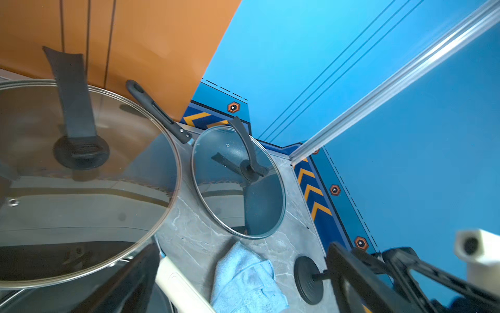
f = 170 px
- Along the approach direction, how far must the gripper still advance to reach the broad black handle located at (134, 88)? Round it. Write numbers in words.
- Thirty-two centimetres.
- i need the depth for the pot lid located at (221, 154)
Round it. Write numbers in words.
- Fifty-one centimetres.
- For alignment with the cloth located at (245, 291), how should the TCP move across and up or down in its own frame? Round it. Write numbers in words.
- Right: zero centimetres; down: thirty-seven centimetres.
